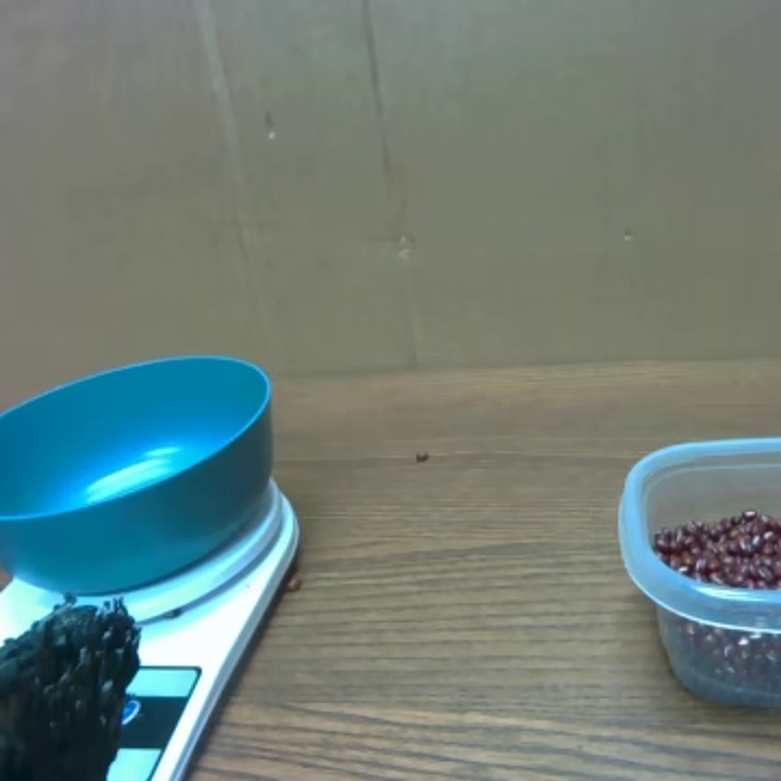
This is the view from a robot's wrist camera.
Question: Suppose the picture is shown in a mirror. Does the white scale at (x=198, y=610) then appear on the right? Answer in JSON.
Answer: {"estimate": "yes"}

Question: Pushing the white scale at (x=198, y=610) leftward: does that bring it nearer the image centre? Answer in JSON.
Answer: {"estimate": "no"}

